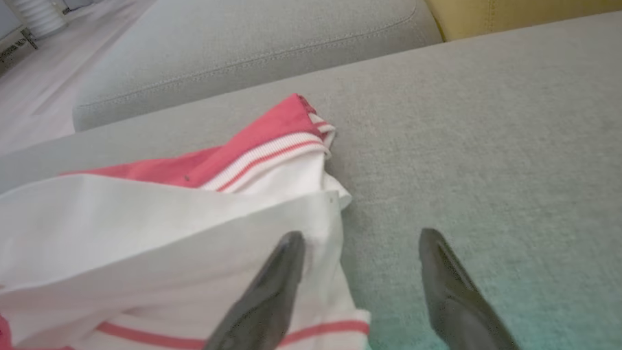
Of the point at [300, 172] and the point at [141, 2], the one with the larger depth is the point at [141, 2].
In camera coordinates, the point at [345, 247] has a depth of 14 cm.
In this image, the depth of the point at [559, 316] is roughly 10 cm.
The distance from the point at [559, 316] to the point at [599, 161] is 8 cm.
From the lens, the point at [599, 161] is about 13 cm away.
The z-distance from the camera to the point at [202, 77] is 49 cm.
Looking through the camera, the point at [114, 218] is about 15 cm away.
